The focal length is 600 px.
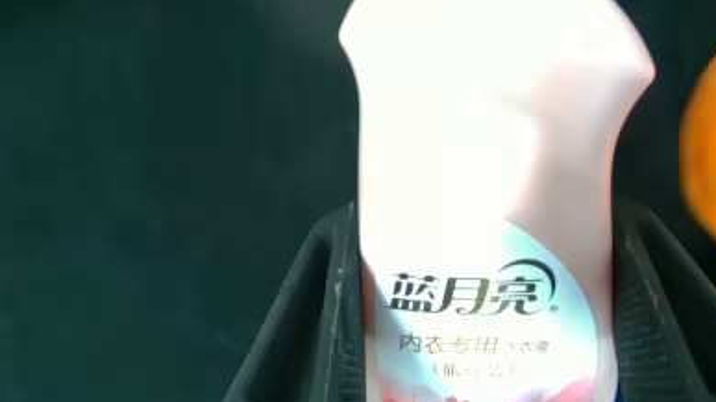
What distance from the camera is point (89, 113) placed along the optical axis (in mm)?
186

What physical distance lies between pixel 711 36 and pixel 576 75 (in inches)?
4.24

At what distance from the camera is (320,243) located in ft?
0.353

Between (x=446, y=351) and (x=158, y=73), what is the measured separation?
126mm

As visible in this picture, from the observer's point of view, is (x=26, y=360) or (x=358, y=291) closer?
(x=358, y=291)

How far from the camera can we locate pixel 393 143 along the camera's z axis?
97mm

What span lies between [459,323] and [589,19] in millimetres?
51

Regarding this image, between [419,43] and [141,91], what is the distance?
4.61 inches

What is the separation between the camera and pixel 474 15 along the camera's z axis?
3.43 inches

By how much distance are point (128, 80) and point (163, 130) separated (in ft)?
0.054

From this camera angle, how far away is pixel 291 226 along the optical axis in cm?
18.9

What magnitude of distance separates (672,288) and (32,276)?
0.187 metres

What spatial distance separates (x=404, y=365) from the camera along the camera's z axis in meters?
0.100

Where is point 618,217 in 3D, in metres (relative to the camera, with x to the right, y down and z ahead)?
(0.047, 0.003, 0.103)

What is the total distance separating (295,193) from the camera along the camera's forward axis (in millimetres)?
186

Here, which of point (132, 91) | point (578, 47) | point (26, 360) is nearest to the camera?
point (578, 47)

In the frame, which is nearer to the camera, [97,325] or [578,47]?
[578,47]

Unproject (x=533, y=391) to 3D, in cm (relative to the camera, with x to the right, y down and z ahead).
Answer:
(2.9, 3.2, 9.5)

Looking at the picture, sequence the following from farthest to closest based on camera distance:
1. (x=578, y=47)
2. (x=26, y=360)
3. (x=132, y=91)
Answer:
1. (x=26, y=360)
2. (x=132, y=91)
3. (x=578, y=47)

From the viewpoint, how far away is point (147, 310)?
199 mm

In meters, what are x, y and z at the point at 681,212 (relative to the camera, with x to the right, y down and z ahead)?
(0.101, 0.003, 0.176)

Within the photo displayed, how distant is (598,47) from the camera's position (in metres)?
0.088
